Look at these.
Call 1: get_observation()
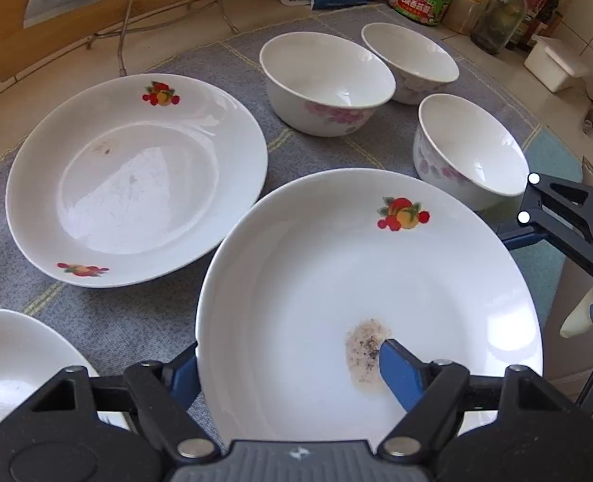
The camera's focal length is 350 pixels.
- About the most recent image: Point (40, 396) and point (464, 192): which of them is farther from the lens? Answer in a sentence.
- Out of point (40, 396) and point (464, 192), the one further from the camera is point (464, 192).
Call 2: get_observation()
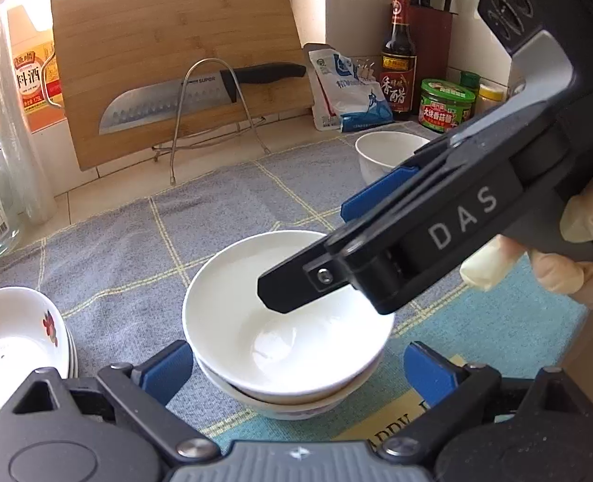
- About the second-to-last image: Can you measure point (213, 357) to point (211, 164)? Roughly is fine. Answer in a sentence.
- The distance of point (213, 357) from point (211, 164) is about 15 cm.
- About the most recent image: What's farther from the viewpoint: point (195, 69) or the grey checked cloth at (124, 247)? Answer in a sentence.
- Measured from the camera, the farther of point (195, 69) and the grey checked cloth at (124, 247) is point (195, 69).
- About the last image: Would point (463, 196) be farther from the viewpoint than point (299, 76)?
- no
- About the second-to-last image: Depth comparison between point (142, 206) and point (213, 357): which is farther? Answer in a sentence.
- Of point (142, 206) and point (213, 357), the one sitting further away is point (142, 206).
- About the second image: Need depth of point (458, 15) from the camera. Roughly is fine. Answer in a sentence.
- Point (458, 15) lies at roughly 56 cm from the camera.
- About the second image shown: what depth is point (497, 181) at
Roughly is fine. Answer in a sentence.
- Point (497, 181) is at a depth of 8 cm.
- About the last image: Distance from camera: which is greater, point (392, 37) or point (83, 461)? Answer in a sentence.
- As for point (392, 37) and point (83, 461), the farther away is point (392, 37).
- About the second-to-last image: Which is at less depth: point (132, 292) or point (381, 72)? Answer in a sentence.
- Of point (132, 292) and point (381, 72), nearest the camera position is point (132, 292).
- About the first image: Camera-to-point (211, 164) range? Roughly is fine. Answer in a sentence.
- The camera sees point (211, 164) at a depth of 24 cm.
